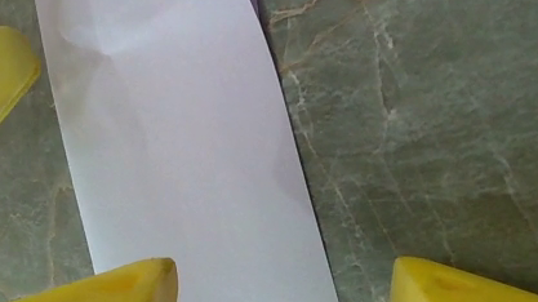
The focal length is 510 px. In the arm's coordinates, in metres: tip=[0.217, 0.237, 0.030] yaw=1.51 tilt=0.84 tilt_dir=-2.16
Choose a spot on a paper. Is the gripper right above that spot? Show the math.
Paper: at (185, 168)
Where the gripper would land: (339, 257)
Error right in the image: about -0.052 m
Error up in the image: about 0.011 m
Image right, in the arm's axes = (cos(yaw), sin(yaw)) = (cos(1.51), sin(1.51)) = (0.061, 0.998)
Image up, in the arm's axes = (-sin(yaw), cos(yaw)) = (-0.998, 0.061)
Move = error right * image right + error up * image up = -0.052 * (0.061, 0.998) + 0.011 * (-0.998, 0.061) = (-0.014, -0.051) m
Goal = tip + move = (0.217, 0.237) + (-0.014, -0.051) = (0.203, 0.186) m
Length of the move = sqrt((-0.014)^2 + (-0.051)^2) = 0.053 m
Lined up (within 0.02 m)? 0.053 >= 0.02, so no
